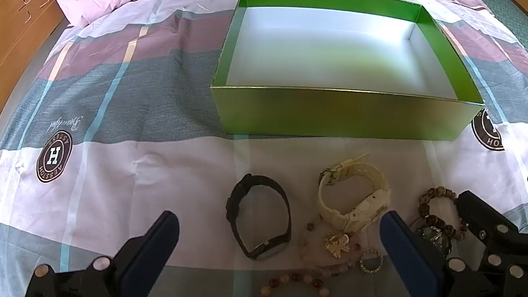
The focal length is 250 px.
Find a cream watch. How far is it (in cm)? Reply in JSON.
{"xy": [350, 223], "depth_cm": 17.8}
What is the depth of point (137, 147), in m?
0.242
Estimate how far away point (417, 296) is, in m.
0.066
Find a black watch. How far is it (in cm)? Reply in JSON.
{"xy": [248, 181], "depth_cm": 21.4}
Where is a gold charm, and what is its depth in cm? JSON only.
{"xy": [335, 243], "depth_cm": 18.8}
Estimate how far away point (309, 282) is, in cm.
17.8
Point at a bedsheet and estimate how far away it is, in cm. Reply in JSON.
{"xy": [125, 83], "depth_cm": 29.8}
